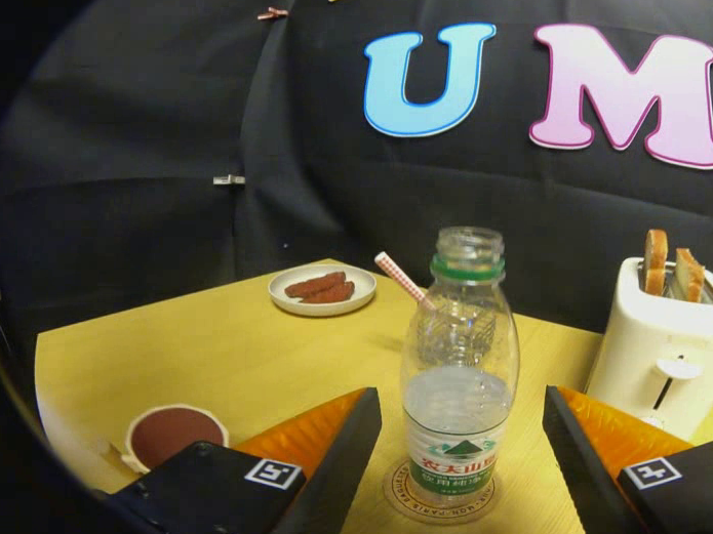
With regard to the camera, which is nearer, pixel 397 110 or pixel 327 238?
pixel 397 110

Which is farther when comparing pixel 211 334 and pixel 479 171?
pixel 479 171

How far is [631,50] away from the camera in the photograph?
0.941 feet

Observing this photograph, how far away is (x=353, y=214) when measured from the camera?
0.806 m

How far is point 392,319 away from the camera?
19.90 inches

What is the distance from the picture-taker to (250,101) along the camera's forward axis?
37.66 inches

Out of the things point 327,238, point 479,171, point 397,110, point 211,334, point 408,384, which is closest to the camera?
point 408,384

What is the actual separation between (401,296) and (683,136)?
567 millimetres

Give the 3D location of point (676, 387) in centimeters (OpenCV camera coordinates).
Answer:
(19.7, 9.9, 13.0)

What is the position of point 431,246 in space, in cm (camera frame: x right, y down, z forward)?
(14.9, -4.7, 66.2)

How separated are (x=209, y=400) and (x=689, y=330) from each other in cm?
44.5

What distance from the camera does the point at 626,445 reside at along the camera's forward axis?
6.6 centimetres

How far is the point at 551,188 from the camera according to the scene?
45.4 centimetres

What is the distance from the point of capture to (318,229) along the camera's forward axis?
0.923 metres

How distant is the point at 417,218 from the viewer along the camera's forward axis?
670mm

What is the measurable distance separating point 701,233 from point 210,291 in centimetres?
88.2

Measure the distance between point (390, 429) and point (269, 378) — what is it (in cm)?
17.7

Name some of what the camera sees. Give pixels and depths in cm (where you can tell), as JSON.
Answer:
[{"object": "yellow table", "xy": [211, 359], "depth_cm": 41.8}, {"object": "red-and-white checked straw", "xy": [402, 277]}, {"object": "clear plastic bottle", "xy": [460, 367]}, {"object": "white toaster", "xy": [669, 354], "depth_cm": 13.5}, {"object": "round coaster", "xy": [402, 495], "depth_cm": 17.7}]
